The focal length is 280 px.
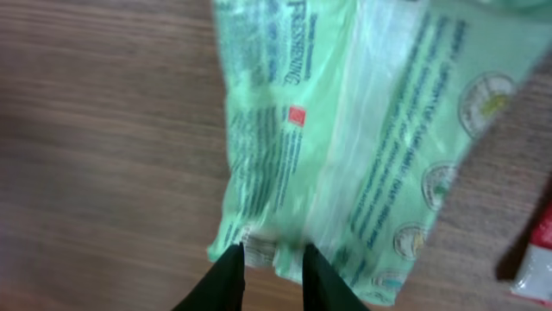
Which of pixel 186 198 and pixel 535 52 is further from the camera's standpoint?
pixel 186 198

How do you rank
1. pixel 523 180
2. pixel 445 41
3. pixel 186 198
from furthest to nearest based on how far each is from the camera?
pixel 186 198, pixel 523 180, pixel 445 41

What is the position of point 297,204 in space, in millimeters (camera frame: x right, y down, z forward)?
(9, 19, 105)

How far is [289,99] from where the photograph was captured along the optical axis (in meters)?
0.09

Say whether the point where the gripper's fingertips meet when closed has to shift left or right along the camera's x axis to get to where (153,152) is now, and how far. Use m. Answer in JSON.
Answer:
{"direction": "left", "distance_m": 0.054}

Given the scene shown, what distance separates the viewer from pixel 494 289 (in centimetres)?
12.9

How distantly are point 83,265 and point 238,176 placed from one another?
152 millimetres

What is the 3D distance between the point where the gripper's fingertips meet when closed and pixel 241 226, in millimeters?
20

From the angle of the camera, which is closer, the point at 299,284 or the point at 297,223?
the point at 297,223

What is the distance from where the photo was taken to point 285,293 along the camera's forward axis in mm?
157

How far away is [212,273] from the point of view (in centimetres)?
7.1

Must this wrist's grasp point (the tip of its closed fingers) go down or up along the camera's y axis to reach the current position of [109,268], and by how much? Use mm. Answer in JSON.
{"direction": "down", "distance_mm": 38}

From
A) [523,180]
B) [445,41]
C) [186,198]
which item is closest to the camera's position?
[445,41]

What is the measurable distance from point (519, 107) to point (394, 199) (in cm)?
5.0

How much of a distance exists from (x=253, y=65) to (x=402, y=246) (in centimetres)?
8.4

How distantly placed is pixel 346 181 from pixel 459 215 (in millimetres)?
54

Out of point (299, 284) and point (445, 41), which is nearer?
point (445, 41)

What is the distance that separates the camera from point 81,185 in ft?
0.48

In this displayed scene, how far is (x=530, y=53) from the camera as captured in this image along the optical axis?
0.265 feet

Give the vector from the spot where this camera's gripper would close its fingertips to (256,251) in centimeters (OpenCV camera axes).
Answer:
(-0.6, 0.4, 1.6)

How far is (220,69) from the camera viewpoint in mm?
103

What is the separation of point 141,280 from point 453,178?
0.604ft

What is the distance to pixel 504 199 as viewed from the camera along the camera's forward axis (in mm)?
107

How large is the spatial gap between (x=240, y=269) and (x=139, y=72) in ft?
0.27

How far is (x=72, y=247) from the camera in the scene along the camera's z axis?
175 millimetres

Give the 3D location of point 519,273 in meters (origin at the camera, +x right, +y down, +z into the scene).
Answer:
(0.104, 0.050, 0.117)

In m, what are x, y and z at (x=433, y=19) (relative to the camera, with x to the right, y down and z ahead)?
(0.045, -0.038, 0.078)
